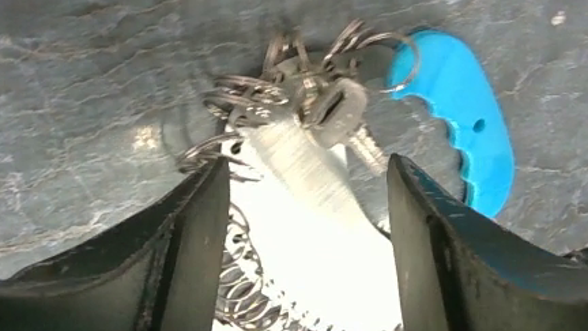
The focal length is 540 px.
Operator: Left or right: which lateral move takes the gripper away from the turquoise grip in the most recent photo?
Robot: left
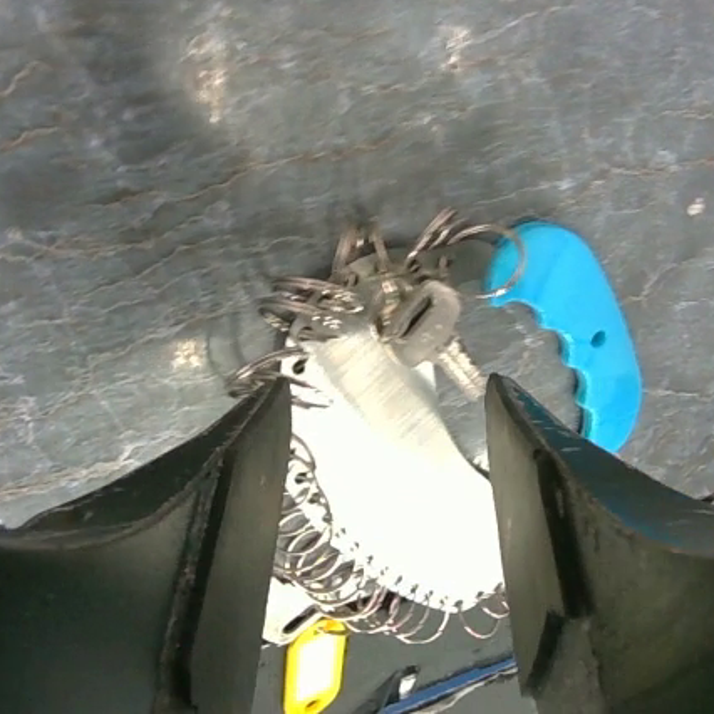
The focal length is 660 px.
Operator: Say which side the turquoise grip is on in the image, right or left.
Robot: right
